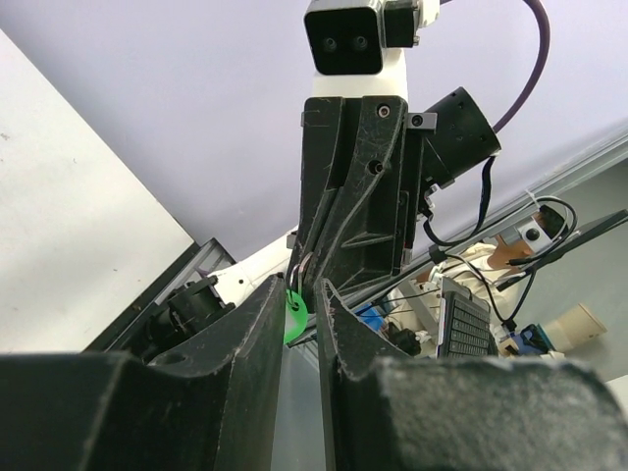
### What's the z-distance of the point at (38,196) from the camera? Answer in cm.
I'd estimate 57.4 cm.

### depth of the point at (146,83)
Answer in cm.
It's about 73.3 cm away.

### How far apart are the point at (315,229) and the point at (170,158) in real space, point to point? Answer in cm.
My estimate is 70.3 cm.

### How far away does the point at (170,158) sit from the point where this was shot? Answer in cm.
It's roughly 79.6 cm from the lens.

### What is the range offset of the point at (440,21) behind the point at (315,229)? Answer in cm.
Looks like 43.8 cm.

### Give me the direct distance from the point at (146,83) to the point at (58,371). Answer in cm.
Roughly 82.1 cm in a straight line.

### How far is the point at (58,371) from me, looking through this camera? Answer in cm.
Estimated at 3.3 cm.

